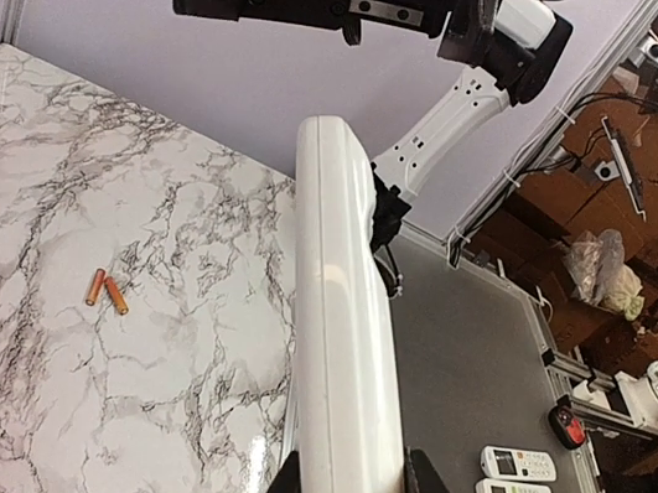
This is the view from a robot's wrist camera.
[request] Roughly how much farther back than point column 55, row 395 is point column 469, row 110? Report lengths in inches.
[reply] 7.4 inches
[request] camera to point column 633, row 387 longer than camera to point column 378, row 218?
[reply] yes
[request] Please tell me the depth of point column 42, row 188 as seen from the camera. Report lengths in inches.
[reply] 16.7 inches
[request] Where along the depth axis is point column 522, row 213, counting from the camera? Report lengths in inches.
[reply] 82.2 inches
[request] Estimate the distance between the camera and point column 532, row 461. Report lengths in inches.
[reply] 18.6 inches
